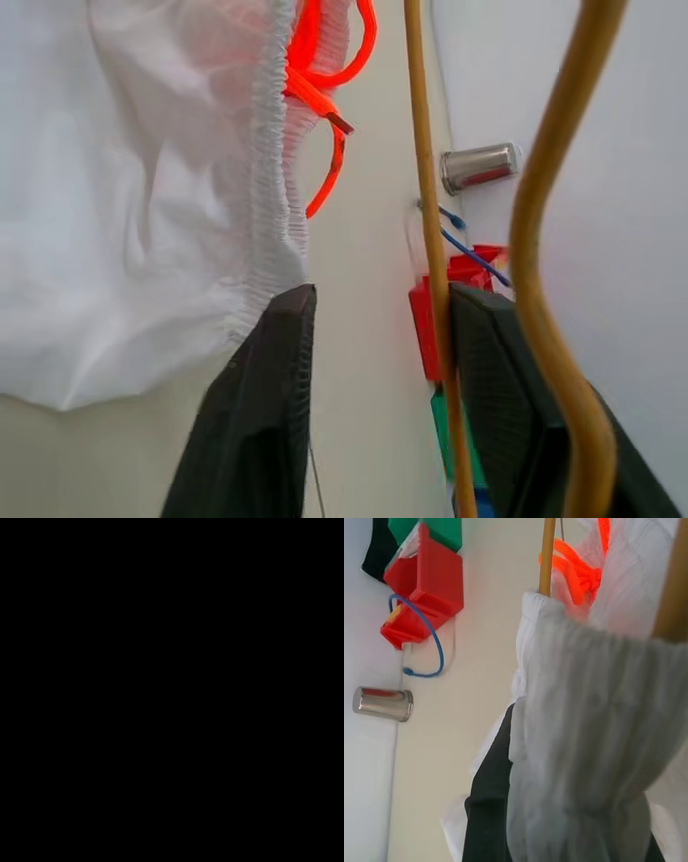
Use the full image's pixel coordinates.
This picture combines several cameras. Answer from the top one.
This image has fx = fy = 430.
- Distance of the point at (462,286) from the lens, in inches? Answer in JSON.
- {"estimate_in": 3.6}
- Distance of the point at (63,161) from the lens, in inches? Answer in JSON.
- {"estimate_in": 5.5}
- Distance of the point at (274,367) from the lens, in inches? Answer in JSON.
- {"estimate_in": 2.6}
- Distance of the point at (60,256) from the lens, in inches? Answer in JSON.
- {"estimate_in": 5.1}
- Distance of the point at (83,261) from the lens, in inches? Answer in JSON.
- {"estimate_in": 5.2}
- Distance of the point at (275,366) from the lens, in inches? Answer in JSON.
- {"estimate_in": 2.6}
